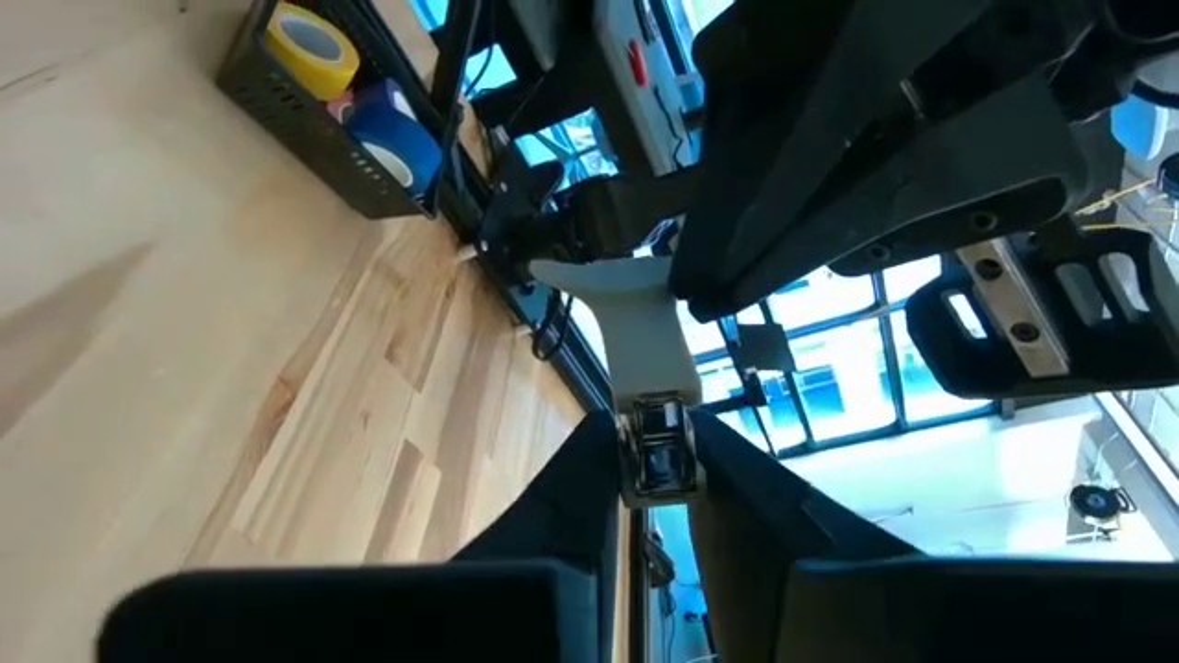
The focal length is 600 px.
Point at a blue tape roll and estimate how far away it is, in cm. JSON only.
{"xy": [382, 126], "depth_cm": 37.9}
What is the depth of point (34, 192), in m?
0.24
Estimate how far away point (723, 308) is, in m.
0.10
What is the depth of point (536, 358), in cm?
63.7
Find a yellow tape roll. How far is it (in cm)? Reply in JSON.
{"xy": [308, 45], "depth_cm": 37.6}
